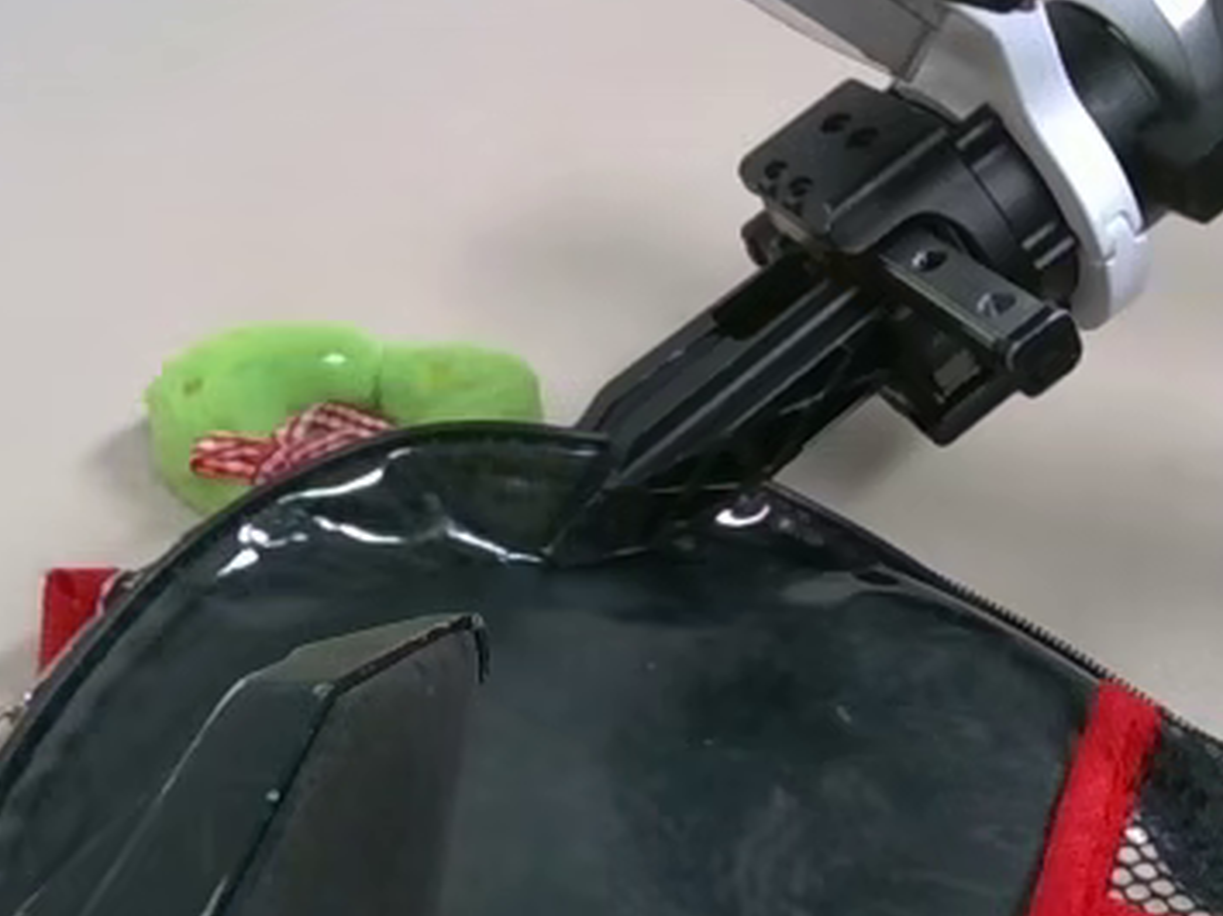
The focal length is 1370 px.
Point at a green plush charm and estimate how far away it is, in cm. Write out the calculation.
Position in the image: (260, 401)
Opposite edges: (152, 439), (481, 348)
Size in pixels = sqrt((481 - 152)**2 + (439 - 348)**2) = 341 px
Actual size ~ 6.7 cm
Depth = focal length * actual size / size in pixels = 1370 * 6.7 / 341 = 26.9 cm
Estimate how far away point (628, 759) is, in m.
0.228
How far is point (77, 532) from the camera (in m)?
0.270
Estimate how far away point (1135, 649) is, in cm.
27.6
